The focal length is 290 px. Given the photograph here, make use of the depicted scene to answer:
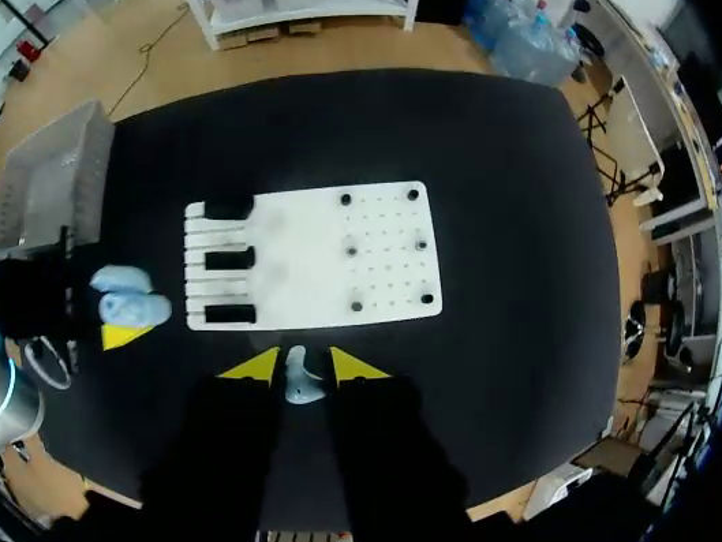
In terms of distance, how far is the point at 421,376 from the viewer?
0.320 metres

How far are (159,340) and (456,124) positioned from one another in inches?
19.37

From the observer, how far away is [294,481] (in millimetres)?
294

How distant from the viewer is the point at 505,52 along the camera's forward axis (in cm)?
108.0

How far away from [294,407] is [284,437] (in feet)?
0.146

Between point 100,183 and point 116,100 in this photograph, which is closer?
point 100,183

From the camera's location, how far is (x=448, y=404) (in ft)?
1.050

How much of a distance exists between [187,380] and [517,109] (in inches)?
24.48

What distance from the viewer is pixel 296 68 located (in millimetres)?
1149

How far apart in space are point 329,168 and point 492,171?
0.725 feet

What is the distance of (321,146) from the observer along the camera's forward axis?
334mm

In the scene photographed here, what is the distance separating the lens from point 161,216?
30.8 centimetres

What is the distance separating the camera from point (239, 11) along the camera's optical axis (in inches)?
36.56

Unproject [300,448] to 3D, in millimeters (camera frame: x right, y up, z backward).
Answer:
(-64, -219, -300)

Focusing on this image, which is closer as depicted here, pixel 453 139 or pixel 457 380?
pixel 457 380

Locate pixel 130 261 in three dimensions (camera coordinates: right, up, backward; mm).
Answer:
(-306, 7, -297)

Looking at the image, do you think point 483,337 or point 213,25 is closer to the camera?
point 483,337
